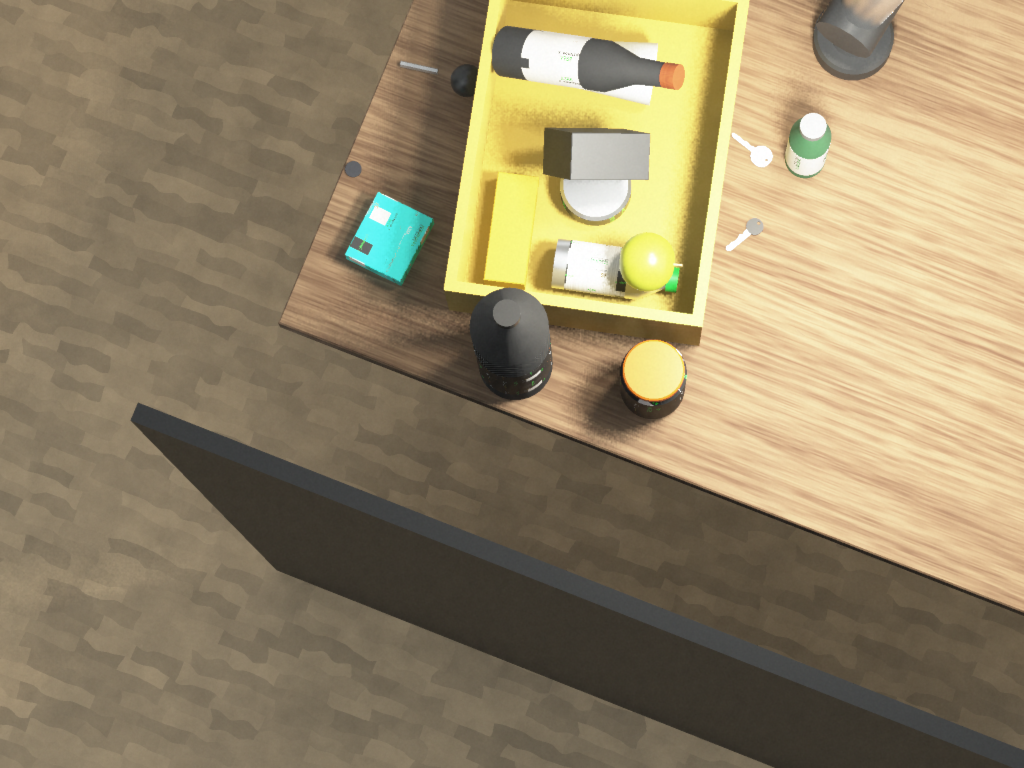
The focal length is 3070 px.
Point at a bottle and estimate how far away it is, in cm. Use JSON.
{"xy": [512, 343], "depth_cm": 337.4}
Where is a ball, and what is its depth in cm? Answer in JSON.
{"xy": [464, 80], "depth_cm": 366.1}
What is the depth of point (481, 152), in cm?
363.6
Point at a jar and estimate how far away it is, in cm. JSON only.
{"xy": [653, 379], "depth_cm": 350.9}
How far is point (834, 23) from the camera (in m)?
3.532
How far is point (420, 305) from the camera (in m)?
3.656
